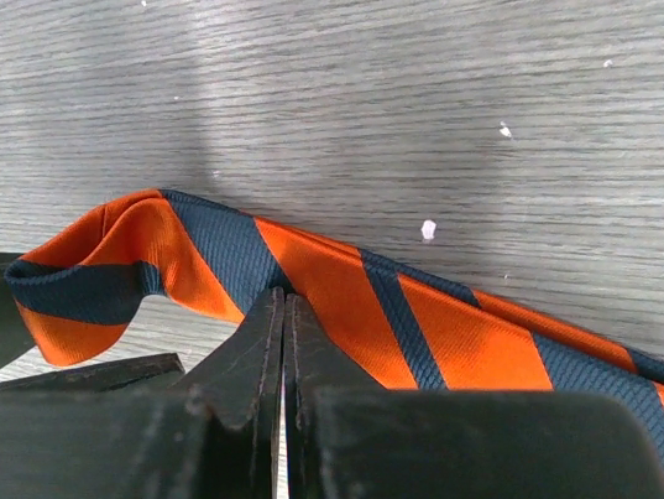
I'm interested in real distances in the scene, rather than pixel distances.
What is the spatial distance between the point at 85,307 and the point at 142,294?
18 millimetres

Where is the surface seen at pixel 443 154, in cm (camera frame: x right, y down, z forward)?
(2.5, -2.2, 12.5)

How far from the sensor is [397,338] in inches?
5.32

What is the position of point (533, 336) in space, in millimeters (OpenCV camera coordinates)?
(46, 20, 126)

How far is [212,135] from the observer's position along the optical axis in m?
0.147

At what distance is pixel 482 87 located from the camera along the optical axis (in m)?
0.117

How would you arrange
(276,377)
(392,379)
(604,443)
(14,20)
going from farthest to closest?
(14,20) > (392,379) > (276,377) > (604,443)

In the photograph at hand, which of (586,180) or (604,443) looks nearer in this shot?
(604,443)

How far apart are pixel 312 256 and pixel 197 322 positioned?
0.059 m

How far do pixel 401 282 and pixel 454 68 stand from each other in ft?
0.166

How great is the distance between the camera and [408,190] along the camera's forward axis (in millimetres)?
131

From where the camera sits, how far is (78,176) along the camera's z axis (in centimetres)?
17.2

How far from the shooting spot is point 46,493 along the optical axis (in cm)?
2.9

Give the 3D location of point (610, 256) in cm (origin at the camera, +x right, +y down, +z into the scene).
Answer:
(6.0, 0.2, 12.0)

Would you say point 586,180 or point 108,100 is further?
point 108,100

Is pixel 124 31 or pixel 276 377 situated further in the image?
pixel 124 31

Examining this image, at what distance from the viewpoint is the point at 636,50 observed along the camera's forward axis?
10.4 centimetres

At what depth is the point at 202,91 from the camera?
0.143m

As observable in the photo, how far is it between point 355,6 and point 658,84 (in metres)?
0.063

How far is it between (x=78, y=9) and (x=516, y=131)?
0.125 m

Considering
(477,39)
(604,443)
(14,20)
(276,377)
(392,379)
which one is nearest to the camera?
(604,443)

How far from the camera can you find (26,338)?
0.487 ft

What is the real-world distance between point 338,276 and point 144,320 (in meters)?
0.086
